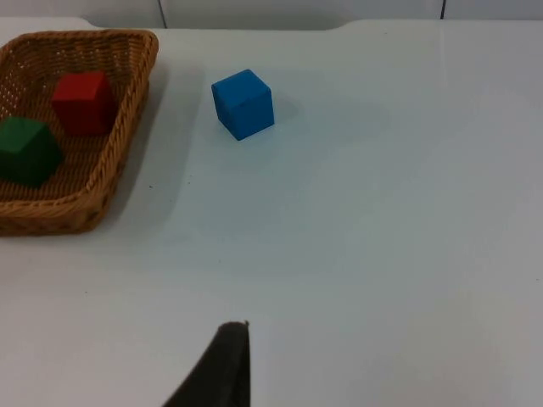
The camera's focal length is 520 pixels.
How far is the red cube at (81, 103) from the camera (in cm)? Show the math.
Physical size ≈ 6.9 cm
Edges: (52, 103), (115, 103)
Apparent size = 115 - 52 = 63 px
Depth = focal length * physical size / apparent size = 520 * 6.9 / 63 = 57.0 cm
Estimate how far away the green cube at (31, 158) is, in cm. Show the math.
Physical size ≈ 6.7 cm
Edges: (31, 119), (31, 186)
Apparent size = 186 - 119 = 67 px
Depth = focal length * physical size / apparent size = 520 * 6.7 / 67 = 52.0 cm
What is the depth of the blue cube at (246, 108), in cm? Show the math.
Physical size ≈ 6.6 cm
Edges: (231, 75), (256, 131)
Apparent size = sqrt((256 - 231)^2 + (131 - 75)^2) = 61 px
Depth = focal length * physical size / apparent size = 520 * 6.6 / 61 = 56.3 cm
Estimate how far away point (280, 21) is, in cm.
74.4
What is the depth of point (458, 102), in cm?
59.0
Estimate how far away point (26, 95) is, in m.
0.64
